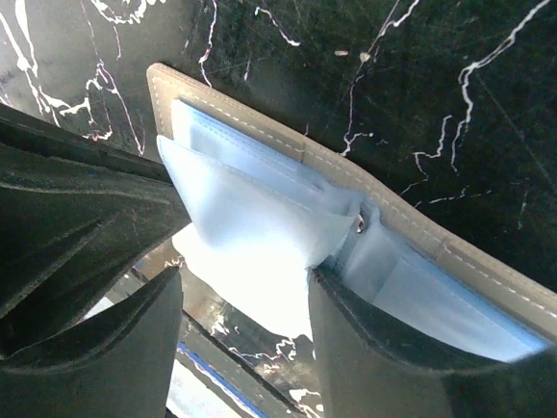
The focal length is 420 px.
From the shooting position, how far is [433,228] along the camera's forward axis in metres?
0.11

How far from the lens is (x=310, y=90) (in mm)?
103

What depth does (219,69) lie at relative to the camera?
0.12 meters

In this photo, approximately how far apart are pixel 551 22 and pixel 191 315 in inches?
10.32

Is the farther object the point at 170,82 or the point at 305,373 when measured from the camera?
the point at 305,373

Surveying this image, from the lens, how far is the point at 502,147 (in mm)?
85

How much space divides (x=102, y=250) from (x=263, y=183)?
59 millimetres

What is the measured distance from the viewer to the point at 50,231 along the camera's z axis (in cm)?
11.3

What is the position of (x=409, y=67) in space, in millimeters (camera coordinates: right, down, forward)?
(26, -28, 85)

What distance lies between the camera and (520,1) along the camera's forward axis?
6.8cm

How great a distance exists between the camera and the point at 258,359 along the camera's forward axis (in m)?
0.26

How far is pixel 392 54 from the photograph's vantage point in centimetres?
8.5

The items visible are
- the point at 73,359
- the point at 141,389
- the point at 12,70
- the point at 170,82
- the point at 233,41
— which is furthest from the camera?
the point at 12,70

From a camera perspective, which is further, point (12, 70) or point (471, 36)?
point (12, 70)

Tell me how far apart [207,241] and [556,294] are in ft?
0.31

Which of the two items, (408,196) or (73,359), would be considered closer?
(73,359)

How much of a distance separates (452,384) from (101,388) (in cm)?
5.1

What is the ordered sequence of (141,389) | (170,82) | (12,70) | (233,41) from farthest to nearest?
(12,70) > (170,82) > (233,41) > (141,389)

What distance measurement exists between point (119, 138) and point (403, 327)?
14.1 centimetres

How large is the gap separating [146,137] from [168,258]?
9.2 cm

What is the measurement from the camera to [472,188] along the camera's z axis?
94 mm

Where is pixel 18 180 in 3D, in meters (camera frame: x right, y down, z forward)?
(-0.059, -0.007, 0.090)

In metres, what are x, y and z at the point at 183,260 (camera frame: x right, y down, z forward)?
(-0.053, 0.028, 0.227)
